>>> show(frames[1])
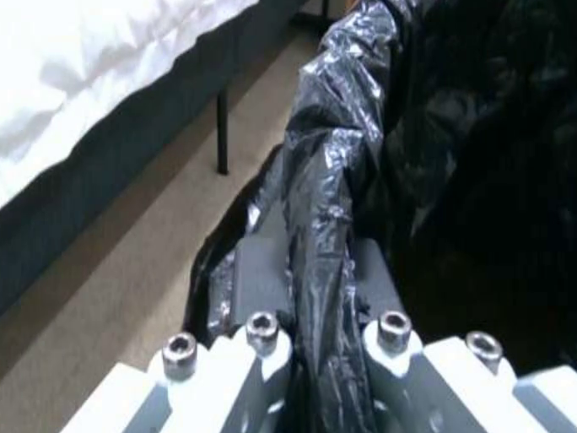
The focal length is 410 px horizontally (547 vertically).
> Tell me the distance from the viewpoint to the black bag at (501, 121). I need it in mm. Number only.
186
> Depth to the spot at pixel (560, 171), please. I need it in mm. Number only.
192
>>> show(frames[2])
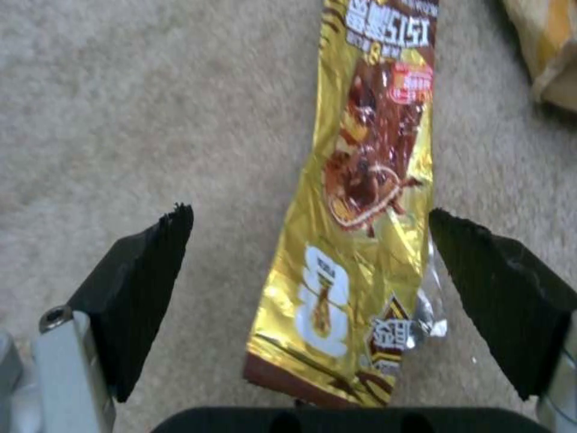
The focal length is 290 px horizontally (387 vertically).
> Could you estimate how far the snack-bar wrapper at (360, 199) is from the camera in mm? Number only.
148
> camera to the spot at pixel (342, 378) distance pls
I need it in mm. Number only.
130
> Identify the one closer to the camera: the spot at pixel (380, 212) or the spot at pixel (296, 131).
spot at pixel (380, 212)
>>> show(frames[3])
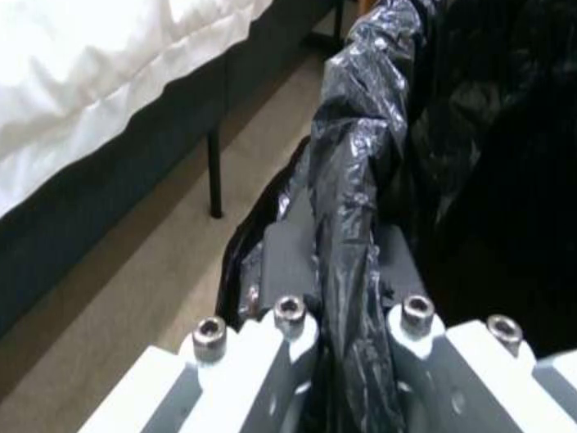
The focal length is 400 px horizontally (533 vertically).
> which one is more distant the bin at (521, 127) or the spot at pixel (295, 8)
spot at pixel (295, 8)
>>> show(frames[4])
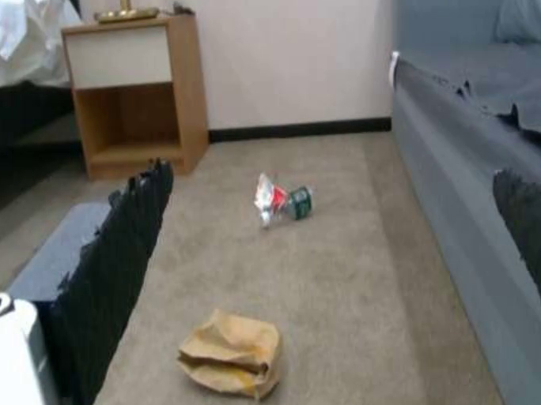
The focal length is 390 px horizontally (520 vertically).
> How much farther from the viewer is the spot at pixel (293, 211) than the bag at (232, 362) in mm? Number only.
454
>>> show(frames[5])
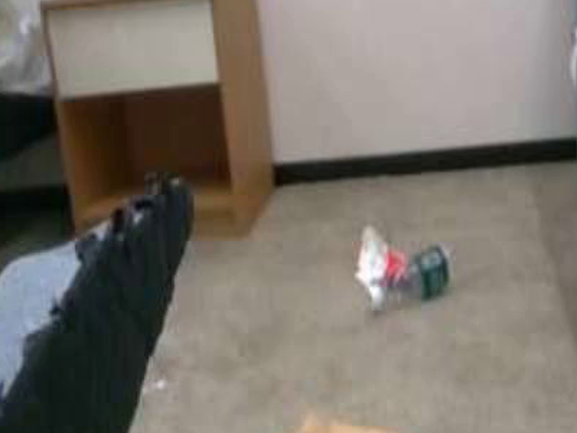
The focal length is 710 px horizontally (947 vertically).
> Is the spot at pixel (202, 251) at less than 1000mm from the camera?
No.
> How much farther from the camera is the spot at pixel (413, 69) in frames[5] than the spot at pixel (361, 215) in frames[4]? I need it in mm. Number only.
715
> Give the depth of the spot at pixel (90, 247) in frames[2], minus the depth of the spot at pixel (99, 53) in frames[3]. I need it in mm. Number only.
-237
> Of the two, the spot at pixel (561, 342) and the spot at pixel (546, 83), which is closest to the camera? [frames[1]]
spot at pixel (546, 83)
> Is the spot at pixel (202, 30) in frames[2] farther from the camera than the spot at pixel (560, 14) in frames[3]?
Yes.
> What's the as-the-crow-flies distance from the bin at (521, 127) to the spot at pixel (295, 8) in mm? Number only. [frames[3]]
911
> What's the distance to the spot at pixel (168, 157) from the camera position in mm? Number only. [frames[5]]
1998
